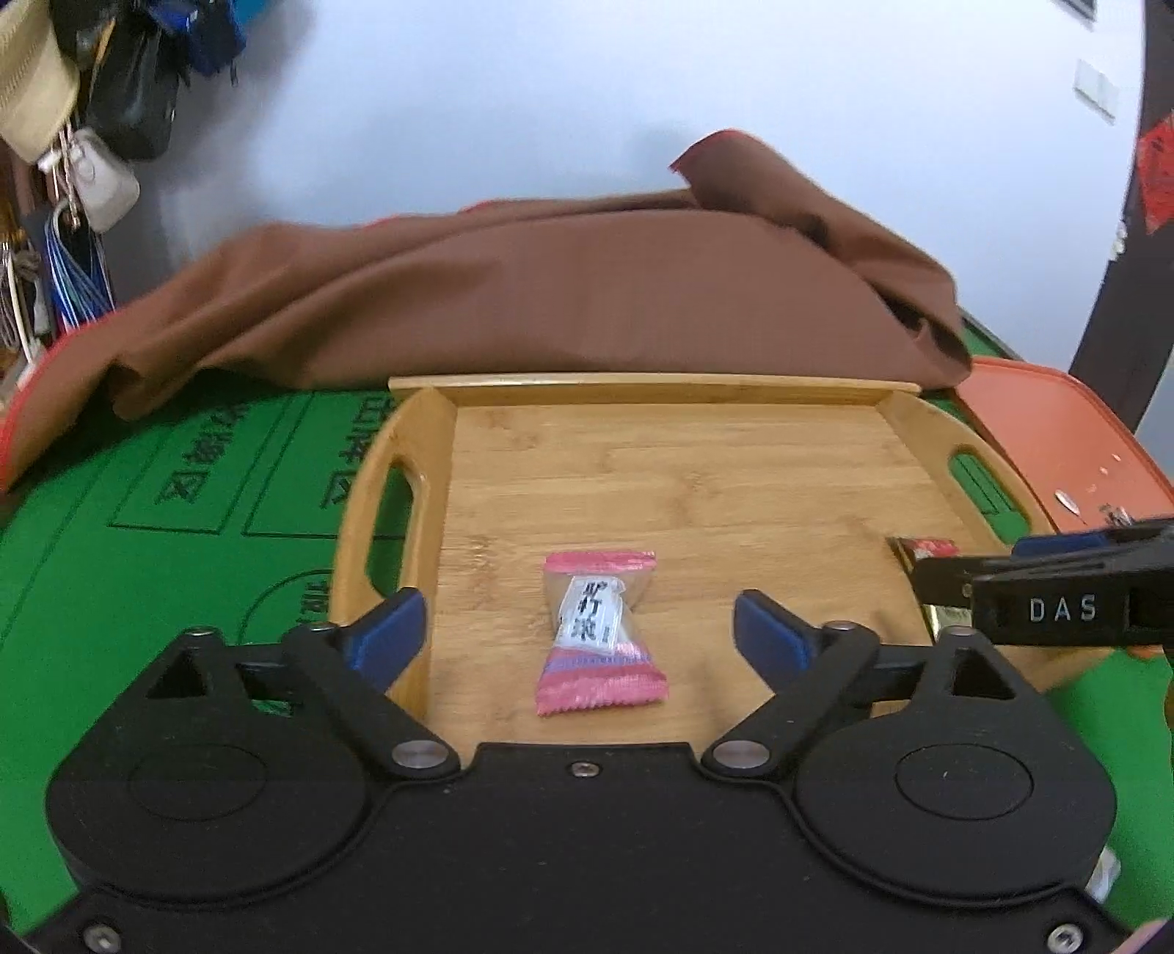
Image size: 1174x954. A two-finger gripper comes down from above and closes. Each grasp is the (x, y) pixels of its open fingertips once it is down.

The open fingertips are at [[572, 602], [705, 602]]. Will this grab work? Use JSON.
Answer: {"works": false, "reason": "finger_hits_object"}

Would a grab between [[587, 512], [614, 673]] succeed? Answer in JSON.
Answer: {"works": false, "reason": "finger_hits_object"}

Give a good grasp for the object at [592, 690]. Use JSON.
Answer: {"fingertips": [[519, 633], [662, 636]]}

